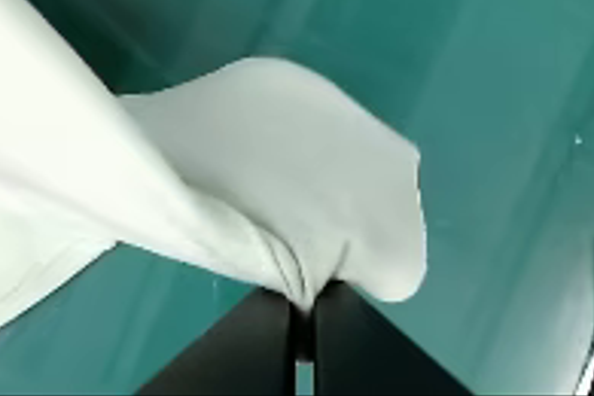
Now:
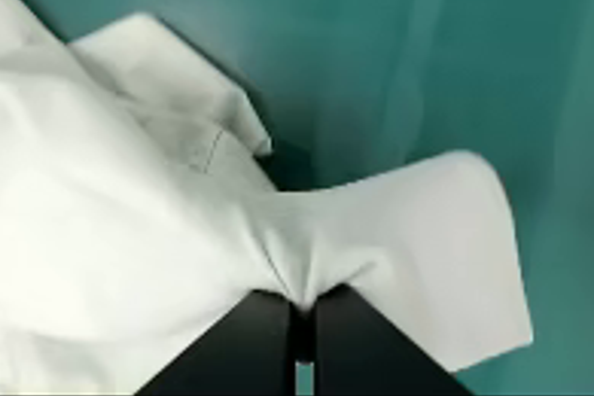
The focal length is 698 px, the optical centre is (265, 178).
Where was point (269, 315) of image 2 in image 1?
on the gripper
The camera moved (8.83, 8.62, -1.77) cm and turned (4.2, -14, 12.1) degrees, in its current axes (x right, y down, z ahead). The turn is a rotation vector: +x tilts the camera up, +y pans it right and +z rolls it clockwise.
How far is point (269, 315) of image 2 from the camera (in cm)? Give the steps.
Match in image 1: it moves with the camera, so can't triangulate
Depth by eye ~ 13.4 cm
